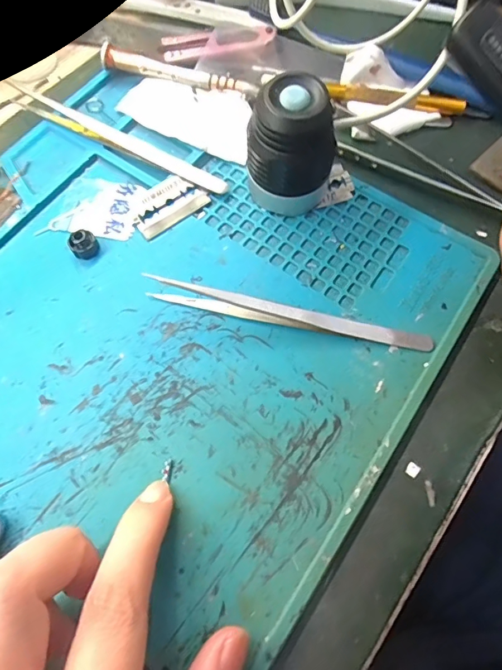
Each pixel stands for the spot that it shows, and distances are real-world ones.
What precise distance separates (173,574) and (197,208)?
0.17 metres

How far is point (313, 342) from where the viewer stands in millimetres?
200

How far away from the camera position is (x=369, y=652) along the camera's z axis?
0.517ft

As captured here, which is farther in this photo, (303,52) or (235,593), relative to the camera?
(303,52)

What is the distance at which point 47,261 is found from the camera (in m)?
0.21

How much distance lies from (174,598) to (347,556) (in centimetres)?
6.7

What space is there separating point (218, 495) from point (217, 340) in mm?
67

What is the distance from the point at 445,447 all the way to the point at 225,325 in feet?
0.36

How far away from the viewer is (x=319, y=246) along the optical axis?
220mm

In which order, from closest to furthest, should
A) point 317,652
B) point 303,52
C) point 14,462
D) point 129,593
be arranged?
point 129,593
point 317,652
point 14,462
point 303,52

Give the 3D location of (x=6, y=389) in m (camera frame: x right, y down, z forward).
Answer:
(-0.107, 0.024, 0.191)

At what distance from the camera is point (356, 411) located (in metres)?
0.19

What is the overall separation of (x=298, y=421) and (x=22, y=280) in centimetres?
14.7

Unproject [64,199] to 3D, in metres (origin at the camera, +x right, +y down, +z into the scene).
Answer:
(-0.098, -0.071, 0.228)

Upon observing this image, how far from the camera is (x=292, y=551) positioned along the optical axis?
0.17 meters

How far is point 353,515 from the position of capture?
171 millimetres

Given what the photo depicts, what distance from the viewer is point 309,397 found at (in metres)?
0.19

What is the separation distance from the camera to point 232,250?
0.714 ft

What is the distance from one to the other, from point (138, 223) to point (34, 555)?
152 millimetres

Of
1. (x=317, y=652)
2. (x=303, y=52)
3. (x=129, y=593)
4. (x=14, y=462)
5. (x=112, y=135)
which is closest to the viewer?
(x=129, y=593)

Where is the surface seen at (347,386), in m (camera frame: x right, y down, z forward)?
(0.043, 0.023, 0.191)

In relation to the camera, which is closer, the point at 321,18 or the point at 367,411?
the point at 367,411
